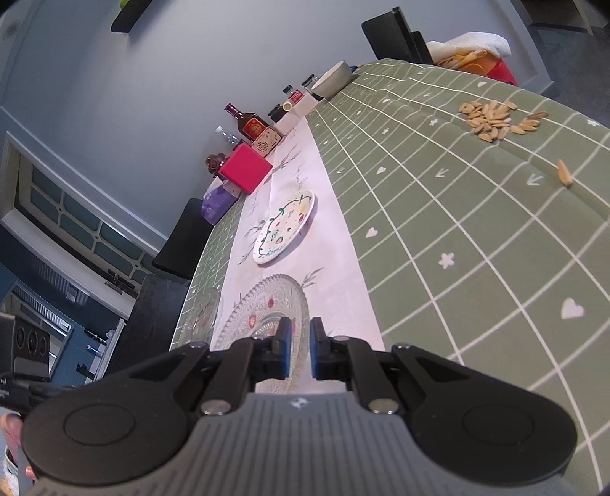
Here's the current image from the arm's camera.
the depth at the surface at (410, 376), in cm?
6.8 centimeters.
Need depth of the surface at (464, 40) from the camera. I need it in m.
0.624 meters.
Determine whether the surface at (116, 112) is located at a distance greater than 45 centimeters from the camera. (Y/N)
Y.
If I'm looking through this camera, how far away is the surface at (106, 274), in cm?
179.3 centimeters.
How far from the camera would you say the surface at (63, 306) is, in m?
1.760 meters.
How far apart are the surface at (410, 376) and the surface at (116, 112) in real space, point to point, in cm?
141.9 centimeters.
